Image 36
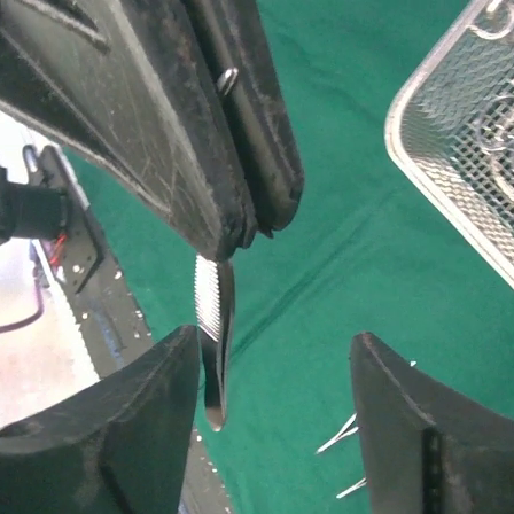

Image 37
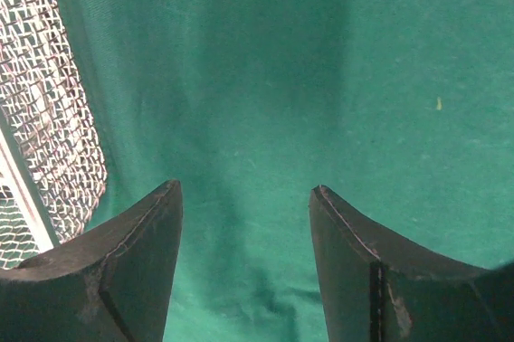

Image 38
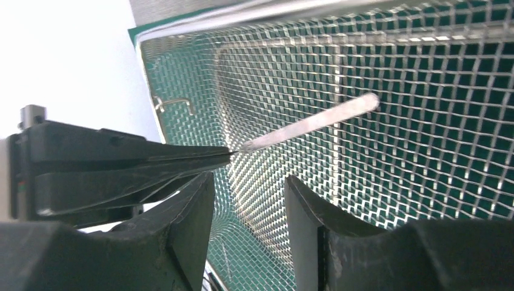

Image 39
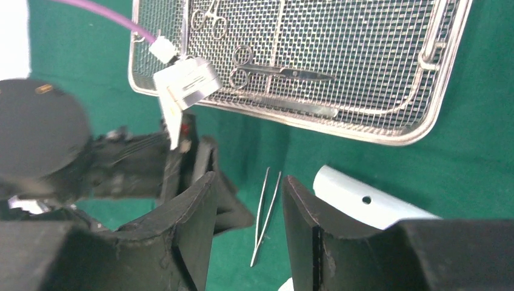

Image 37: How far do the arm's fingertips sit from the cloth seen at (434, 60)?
Looks like 94 millimeters.
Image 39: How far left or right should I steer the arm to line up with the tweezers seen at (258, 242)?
Just about 8 millimeters to the right.
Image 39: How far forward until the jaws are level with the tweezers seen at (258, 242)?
Around 43 millimeters to go.
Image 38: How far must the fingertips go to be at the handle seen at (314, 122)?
The handle seen at (314, 122) is 56 millimeters away.
